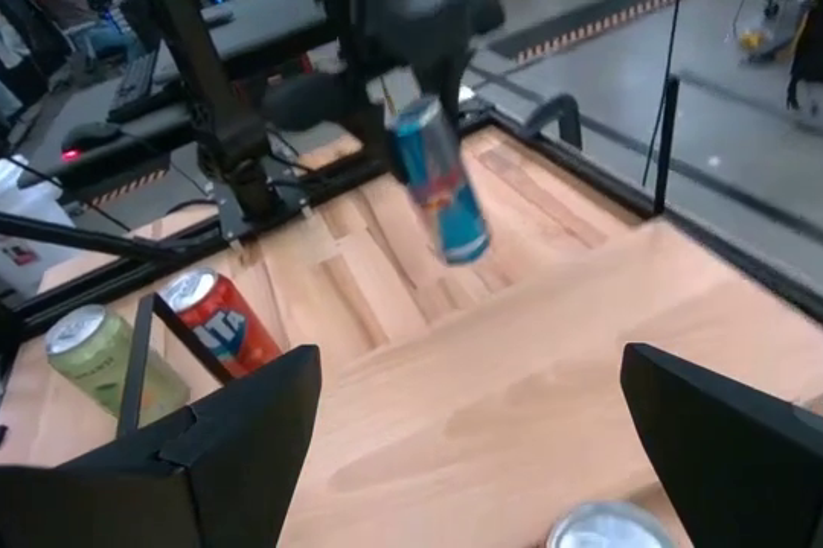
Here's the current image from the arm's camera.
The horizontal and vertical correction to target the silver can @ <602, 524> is 0.064 meters right and 0.118 meters down.
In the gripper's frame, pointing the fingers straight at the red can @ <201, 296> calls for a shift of 0.202 meters left and 0.103 meters down.
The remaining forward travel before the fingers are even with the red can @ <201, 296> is 0.283 meters.
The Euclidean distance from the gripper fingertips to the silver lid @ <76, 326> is 0.440 meters.
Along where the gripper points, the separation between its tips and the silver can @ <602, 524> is 0.065 meters.
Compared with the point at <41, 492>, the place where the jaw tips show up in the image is higher.
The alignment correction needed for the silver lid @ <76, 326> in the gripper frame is 0.313 meters left and 0.130 meters down.
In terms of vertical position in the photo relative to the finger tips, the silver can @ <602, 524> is further down.
